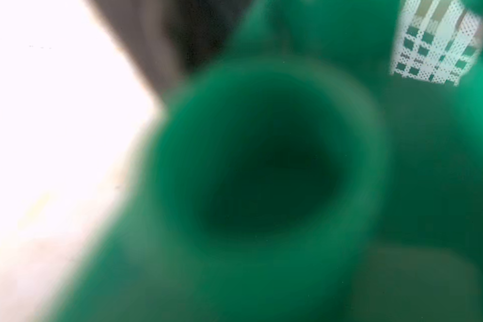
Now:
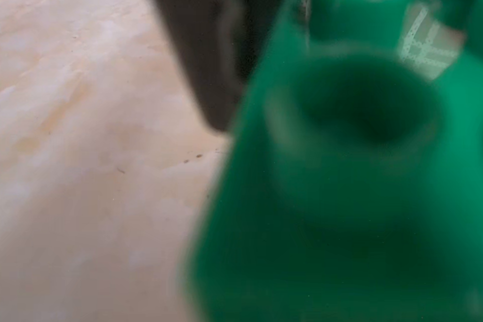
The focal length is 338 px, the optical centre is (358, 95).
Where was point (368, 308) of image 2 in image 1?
moved
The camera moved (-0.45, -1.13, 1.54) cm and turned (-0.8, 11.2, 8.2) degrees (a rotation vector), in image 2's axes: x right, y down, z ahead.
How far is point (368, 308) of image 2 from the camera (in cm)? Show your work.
Same point in image 1: it moved, so can't triangulate
Depth by eye ≈ 2.5 cm
